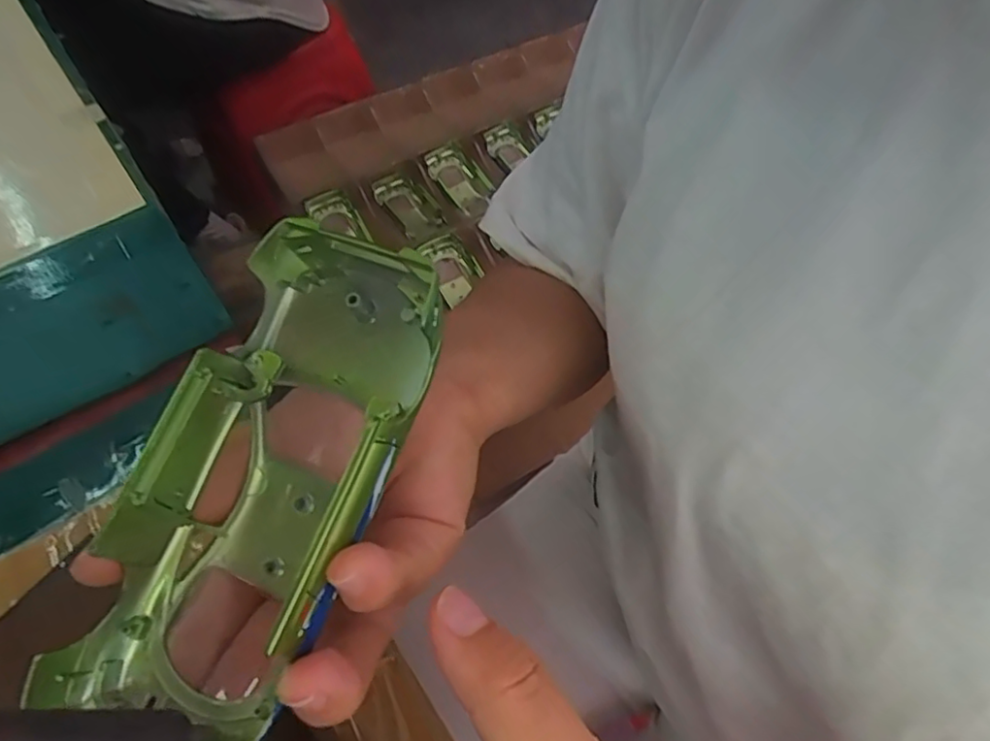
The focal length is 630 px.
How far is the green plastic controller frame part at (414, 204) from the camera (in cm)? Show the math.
Opposite edges: (384, 176), (435, 236)
Real size ≈ 9.7 cm
Apparent size = √((435 − 384)² + (236 − 176)²) = 79 px
Depth = focal length × real size ÷ apparent size = 630 × 9.7 ÷ 79 = 77.4 cm
